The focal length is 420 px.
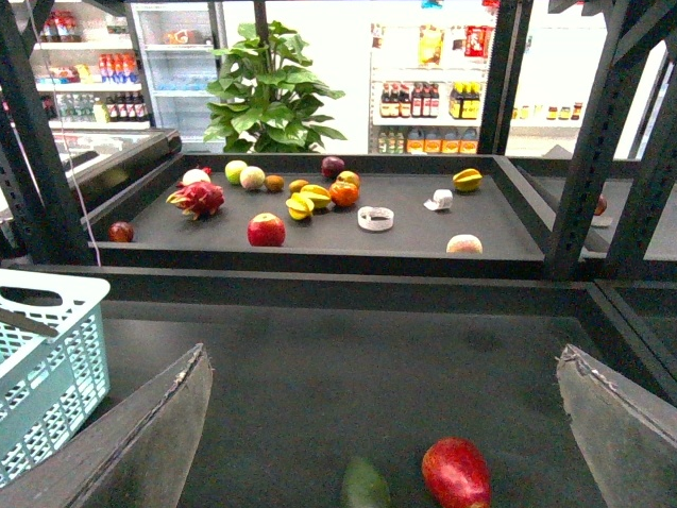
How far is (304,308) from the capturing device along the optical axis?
835mm

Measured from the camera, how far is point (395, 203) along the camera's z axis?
1281 millimetres

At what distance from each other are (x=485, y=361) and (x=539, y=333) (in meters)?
0.139

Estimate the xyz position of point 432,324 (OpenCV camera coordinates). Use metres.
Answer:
(0.175, 0.132, 0.790)

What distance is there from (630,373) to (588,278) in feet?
0.847

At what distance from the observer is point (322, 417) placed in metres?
0.612

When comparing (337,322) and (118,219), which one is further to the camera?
(118,219)

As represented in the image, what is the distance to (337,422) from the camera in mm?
604

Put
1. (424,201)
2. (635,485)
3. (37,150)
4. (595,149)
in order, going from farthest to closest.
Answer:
(424,201), (37,150), (595,149), (635,485)

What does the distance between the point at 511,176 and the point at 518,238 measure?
31.4cm

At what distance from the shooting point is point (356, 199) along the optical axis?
1.275 meters

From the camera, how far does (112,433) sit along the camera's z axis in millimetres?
70

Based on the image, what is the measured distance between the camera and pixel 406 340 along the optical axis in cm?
75.4

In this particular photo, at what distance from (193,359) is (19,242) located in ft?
3.392

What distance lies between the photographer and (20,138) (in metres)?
0.781

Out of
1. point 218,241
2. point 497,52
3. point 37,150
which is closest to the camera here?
point 37,150

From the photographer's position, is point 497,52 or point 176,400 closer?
point 176,400

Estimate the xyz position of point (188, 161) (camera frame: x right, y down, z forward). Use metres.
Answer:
(-0.548, -0.340, 1.549)

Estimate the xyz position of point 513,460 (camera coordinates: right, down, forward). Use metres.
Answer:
(0.230, 0.271, 0.546)

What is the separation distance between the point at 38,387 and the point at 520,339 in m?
0.725

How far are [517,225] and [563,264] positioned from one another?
33.8cm

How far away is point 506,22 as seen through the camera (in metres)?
1.497

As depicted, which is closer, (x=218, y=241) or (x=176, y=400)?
(x=176, y=400)
